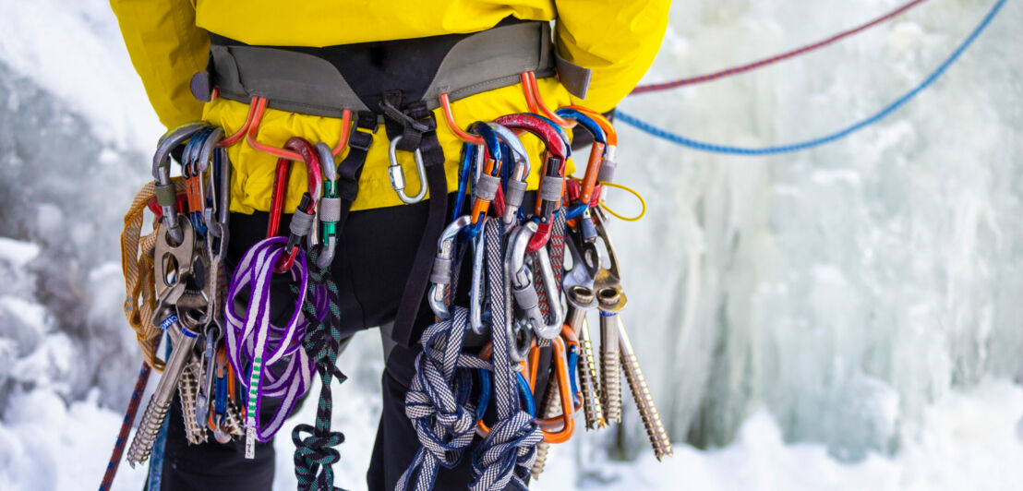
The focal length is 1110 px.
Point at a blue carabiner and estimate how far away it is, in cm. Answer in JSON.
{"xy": [463, 179], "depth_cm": 96.8}
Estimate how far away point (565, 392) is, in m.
1.066
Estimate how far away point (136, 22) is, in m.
1.047
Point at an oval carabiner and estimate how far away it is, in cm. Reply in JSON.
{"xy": [164, 175], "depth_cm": 102.1}
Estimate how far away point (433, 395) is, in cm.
97.6
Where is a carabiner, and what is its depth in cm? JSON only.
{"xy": [549, 168], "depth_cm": 98.4}
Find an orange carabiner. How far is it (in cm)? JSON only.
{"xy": [564, 397], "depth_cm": 106.3}
